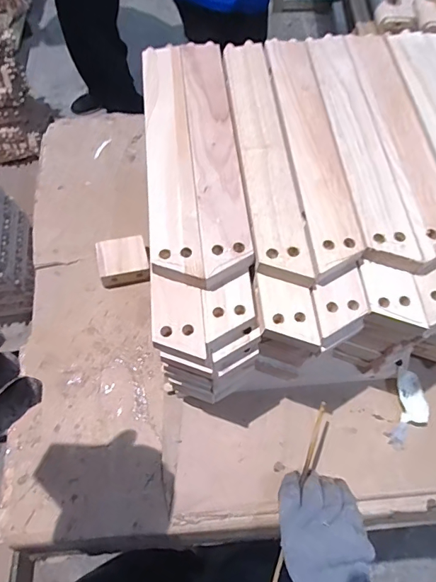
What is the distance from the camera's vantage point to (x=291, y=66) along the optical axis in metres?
0.448

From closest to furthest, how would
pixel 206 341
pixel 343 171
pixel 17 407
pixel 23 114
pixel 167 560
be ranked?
pixel 17 407
pixel 206 341
pixel 343 171
pixel 167 560
pixel 23 114

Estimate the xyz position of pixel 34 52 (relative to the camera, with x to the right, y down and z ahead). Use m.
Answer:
(-0.818, -1.061, 1.863)

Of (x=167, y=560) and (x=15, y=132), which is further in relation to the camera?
(x=15, y=132)

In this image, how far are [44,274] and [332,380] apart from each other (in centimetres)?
40.3

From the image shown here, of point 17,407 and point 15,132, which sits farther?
point 15,132

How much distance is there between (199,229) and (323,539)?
11.55 inches

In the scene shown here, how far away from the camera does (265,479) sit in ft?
1.488

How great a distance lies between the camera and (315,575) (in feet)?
1.190

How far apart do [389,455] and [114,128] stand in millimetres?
606

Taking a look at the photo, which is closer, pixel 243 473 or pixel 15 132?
pixel 243 473

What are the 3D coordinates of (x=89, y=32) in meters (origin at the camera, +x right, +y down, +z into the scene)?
(-0.410, -0.824, 1.336)

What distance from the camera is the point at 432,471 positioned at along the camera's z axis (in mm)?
450

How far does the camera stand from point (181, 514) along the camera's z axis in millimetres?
437

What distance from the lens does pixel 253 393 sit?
1.619 feet

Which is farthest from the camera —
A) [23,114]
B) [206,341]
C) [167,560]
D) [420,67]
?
[23,114]

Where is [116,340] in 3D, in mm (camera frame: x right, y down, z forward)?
(-128, 63, 526)

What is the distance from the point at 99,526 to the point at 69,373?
0.562ft

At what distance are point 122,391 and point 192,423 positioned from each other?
0.094 m

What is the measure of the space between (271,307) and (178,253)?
0.090m

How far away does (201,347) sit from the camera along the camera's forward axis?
0.339 m

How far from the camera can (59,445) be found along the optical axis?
0.474 metres

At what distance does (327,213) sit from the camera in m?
0.366
